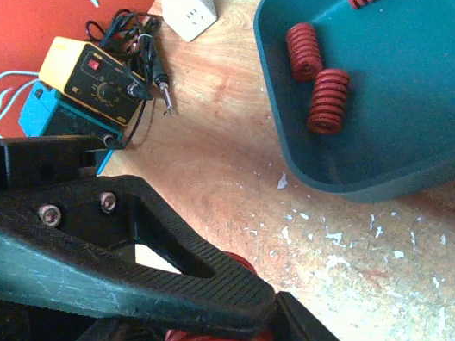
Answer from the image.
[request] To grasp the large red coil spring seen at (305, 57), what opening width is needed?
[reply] 1.1 inches
